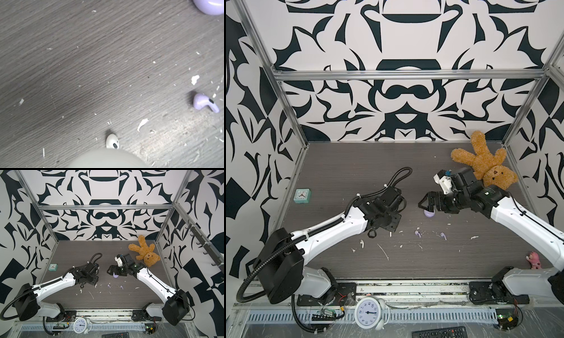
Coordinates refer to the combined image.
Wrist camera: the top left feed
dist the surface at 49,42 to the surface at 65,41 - 0.7 inches
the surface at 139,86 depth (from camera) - 7.4 inches
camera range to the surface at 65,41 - 7.1 inches
